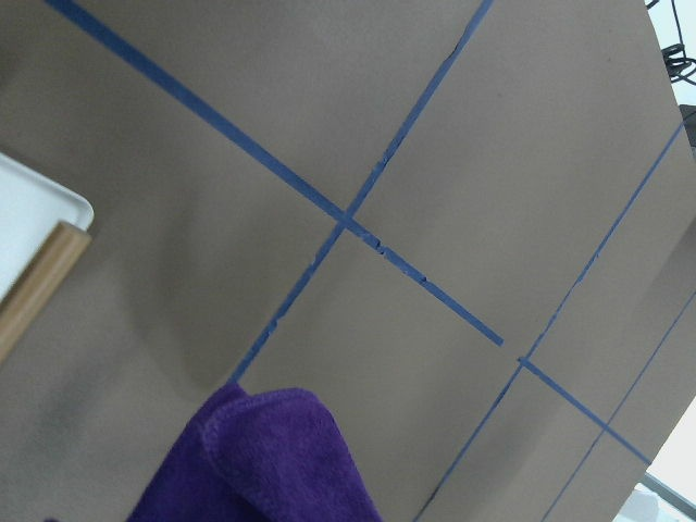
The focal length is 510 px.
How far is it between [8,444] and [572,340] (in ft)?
2.313

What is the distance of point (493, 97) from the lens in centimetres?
47.4

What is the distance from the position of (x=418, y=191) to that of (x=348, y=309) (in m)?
0.130

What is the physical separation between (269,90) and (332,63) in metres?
0.054

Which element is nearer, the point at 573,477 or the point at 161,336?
the point at 161,336

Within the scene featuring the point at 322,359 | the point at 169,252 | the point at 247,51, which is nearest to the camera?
the point at 247,51

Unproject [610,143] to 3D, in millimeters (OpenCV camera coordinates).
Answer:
(314, -145, 606)

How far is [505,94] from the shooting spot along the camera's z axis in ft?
1.577

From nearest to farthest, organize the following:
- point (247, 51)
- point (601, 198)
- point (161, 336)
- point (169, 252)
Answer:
point (247, 51), point (169, 252), point (161, 336), point (601, 198)

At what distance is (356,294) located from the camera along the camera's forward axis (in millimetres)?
485

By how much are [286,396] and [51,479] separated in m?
0.258

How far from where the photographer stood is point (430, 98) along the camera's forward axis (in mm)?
436

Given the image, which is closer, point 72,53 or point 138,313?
point 72,53

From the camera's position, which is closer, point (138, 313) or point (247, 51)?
point (247, 51)

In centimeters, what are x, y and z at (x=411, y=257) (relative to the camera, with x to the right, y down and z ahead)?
(6.3, -0.7, 50.4)

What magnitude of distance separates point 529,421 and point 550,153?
0.432 m

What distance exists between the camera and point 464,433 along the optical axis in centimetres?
70.3

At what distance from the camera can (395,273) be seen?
19.72 inches

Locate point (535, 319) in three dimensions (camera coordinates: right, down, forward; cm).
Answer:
(25.1, 7.4, 67.9)

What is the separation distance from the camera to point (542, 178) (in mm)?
564

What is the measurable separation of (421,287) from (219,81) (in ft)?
0.959

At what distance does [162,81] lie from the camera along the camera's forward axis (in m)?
0.318

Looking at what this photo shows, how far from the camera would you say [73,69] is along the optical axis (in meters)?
0.291
